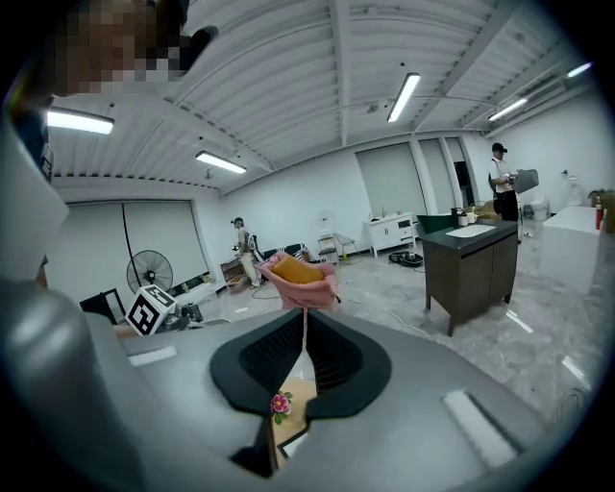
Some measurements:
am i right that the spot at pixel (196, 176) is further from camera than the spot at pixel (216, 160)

Yep.

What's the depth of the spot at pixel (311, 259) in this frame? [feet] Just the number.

12.5

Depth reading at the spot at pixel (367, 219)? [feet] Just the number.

11.0

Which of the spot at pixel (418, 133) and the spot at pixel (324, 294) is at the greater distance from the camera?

spot at pixel (418, 133)

